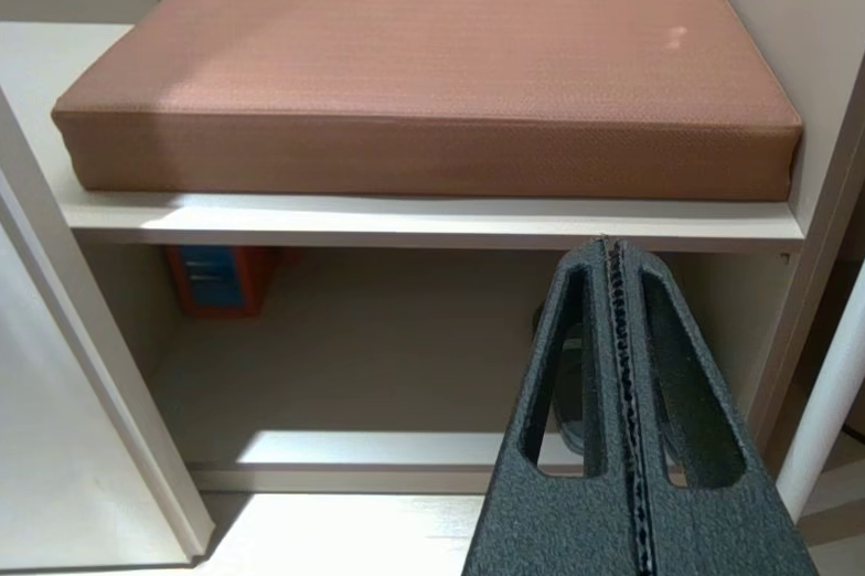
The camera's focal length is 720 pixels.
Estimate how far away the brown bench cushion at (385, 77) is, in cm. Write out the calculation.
Real span ≈ 64.7 cm
Edges: (84, 73), (778, 84)
Span in pixels = √((778 − 84)² + (84 − 73)²) = 694 px
Depth = focal length × real span ÷ span in pixels = 720 × 64.7 ÷ 694 = 67.1 cm
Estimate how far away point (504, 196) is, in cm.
67.5
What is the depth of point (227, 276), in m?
0.978
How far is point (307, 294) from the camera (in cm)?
107.2
